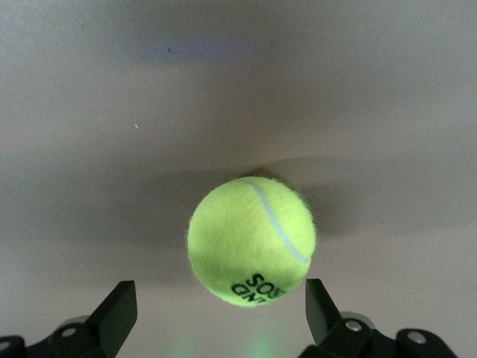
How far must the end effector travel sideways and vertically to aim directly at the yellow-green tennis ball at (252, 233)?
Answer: 0.6 inches to the right, 1.6 inches up
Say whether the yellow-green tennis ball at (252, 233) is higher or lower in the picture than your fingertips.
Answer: higher
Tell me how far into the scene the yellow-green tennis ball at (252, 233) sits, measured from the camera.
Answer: ~5.1 inches
